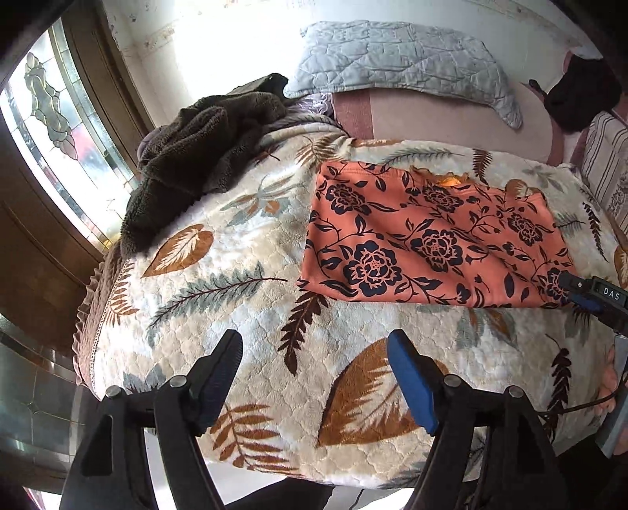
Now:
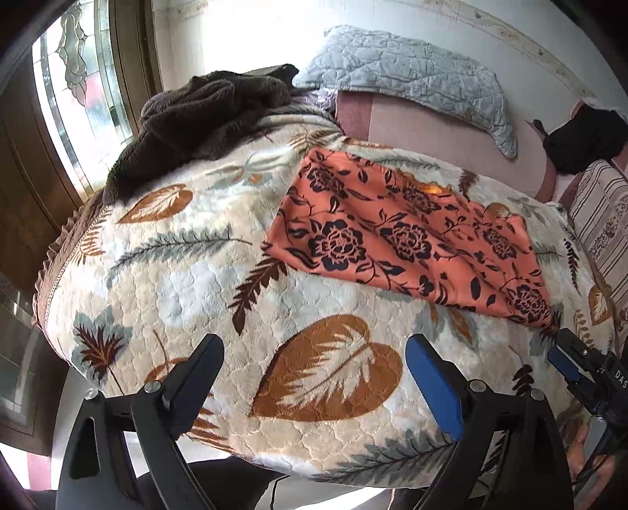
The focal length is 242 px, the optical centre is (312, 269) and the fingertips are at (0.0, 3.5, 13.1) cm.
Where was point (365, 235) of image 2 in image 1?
[397, 253]
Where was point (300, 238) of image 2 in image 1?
[334, 268]
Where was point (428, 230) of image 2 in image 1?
[456, 232]
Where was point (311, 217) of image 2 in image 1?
[340, 243]
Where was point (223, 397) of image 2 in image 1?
[289, 434]
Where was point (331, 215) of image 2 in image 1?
[360, 237]
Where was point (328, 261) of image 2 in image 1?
[366, 286]
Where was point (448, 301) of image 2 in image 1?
[485, 303]
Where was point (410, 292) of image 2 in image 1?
[448, 302]
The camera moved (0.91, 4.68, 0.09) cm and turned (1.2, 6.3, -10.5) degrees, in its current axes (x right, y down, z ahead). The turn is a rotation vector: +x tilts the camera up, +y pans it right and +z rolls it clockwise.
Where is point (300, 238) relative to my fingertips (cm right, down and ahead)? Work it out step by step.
Match in image 1: (334, 268)
Lens distortion: small
Without the rotation = (334, 268) rotated by (-1.2, -6.3, 10.5) degrees = (307, 275)
Shift in y = 275 - 238 = 37 px
Pixels from centre = 275 - 269 = 6 px
Depth = (focal length × move down - pixels from centre × move ahead) / shift = (242 × 4.68 - 6 × 0.09) / 37 = (1132.56 - 0.54) / 37 = 1132.02 / 37 = 30.6 cm
Right of the camera = (x - centre x) × depth / focal length = (300 - 312) × 30.6 / 242 = -1.5 cm
Down from the camera = (y - centre y) × depth / focal length = (238 - 269) × 30.6 / 242 = -3.9 cm
From the fingertips = (right, down, depth) - fingertips = (-1.5, -3.9, 30.6) - (0.0, 3.5, 13.1) = (-1.5, -7.4, 17.5) cm
Between the fingers? no
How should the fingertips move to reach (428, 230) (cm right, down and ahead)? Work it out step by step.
Match in image 1: (456, 232)
Lens distortion: too large to triangulate
Depth by eye ≈ 31.5 cm
Right of the camera ≈ 16.6 cm
Down from the camera ≈ -5.6 cm
From the fingertips = (right, down, depth) - fingertips = (16.6, -5.6, 31.5) - (0.0, 3.5, 13.1) = (16.6, -9.1, 18.4) cm
Between the fingers? no
